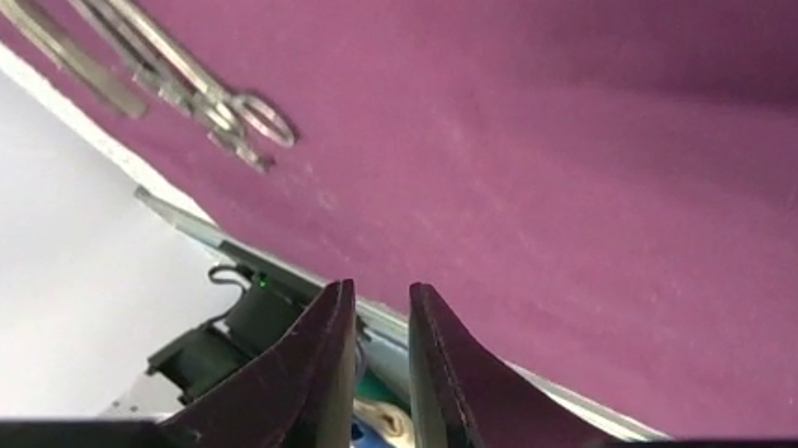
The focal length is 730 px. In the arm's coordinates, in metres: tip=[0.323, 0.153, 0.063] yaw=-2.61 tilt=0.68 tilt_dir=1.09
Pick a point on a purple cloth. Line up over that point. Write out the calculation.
Purple cloth: pixel (601, 21)
Going straight down, the gripper lands at: (512, 101)
Error right in the image: about 0.010 m
Error up in the image: about 0.041 m
Image right, in the arm's axes = (cos(yaw), sin(yaw)) = (cos(-2.61), sin(-2.61)) = (-0.862, -0.507)
Image up, in the arm's axes = (-sin(yaw), cos(yaw)) = (0.507, -0.862)
Move = error right * image right + error up * image up = 0.010 * (-0.862, -0.507) + 0.041 * (0.507, -0.862) = (0.012, -0.040) m
New position = tip + move = (0.323, 0.153) + (0.012, -0.040) = (0.335, 0.113) m
Length of the move = sqrt(0.012^2 + (-0.040)^2) = 0.042 m
Already lined up (within 0.02 m)? 0.042 >= 0.02, so no
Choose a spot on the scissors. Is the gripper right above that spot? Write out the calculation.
Scissors: pixel (159, 60)
Going straight down, the gripper lands at: (512, 101)
Error right in the image: about -0.152 m
Error up in the image: about -0.125 m (as if seen from straight overhead; perspective puts the point's pixel above the landing spot)
Image right, in the arm's axes = (cos(yaw), sin(yaw)) = (cos(-2.61), sin(-2.61)) = (-0.862, -0.507)
Image up, in the arm's axes = (-sin(yaw), cos(yaw)) = (0.507, -0.862)
Move = error right * image right + error up * image up = -0.152 * (-0.862, -0.507) + (-0.125) * (0.507, -0.862) = (0.068, 0.185) m
New position = tip + move = (0.323, 0.153) + (0.068, 0.185) = (0.391, 0.338) m
Length of the move = sqrt(0.068^2 + 0.185^2) = 0.197 m
Lined up (within 0.02 m)? 0.197 >= 0.02, so no
